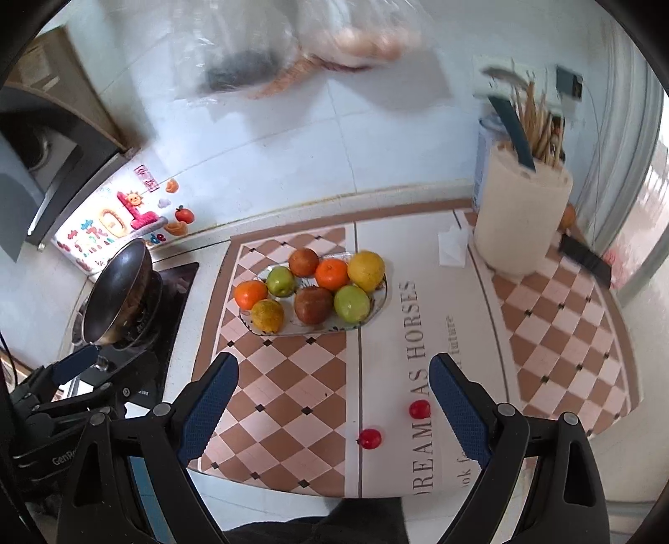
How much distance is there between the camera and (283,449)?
0.333m

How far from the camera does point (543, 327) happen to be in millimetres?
325

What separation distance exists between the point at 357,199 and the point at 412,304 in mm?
269

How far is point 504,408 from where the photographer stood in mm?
66

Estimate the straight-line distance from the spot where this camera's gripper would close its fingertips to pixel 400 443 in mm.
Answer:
271

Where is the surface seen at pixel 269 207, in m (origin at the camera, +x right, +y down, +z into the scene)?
(-0.152, -0.182, 0.584)

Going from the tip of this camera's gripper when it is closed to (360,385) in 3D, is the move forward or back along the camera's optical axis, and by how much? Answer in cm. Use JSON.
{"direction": "forward", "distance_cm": 23.8}

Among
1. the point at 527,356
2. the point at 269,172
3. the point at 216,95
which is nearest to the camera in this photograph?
the point at 216,95

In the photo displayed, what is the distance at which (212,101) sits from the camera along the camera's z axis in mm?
347

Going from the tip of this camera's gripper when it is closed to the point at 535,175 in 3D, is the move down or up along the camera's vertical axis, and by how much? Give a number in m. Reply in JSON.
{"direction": "up", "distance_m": 0.188}

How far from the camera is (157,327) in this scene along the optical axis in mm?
524

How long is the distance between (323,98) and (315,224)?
29.1 cm

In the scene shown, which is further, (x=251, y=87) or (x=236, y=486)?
(x=236, y=486)

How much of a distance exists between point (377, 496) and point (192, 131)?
0.703m

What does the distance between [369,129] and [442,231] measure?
24.9 centimetres

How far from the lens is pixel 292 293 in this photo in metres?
0.484

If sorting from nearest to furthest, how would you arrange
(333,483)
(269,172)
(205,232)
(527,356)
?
(333,483)
(527,356)
(269,172)
(205,232)

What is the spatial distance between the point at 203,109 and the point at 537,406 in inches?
29.96

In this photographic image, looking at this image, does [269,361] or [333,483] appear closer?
[333,483]

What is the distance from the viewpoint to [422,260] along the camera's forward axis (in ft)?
1.524

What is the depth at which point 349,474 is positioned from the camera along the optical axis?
0.293 meters

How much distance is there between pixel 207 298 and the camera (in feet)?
1.800

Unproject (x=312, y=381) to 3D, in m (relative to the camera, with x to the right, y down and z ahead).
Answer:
(-0.033, 0.154, 0.389)

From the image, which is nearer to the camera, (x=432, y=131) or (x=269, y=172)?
(x=432, y=131)

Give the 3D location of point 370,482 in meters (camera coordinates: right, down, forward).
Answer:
(0.052, 0.275, 0.279)

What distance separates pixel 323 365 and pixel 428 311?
0.633ft

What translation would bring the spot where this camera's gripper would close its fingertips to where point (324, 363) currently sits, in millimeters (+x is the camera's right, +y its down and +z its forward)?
(-15, 90, 272)
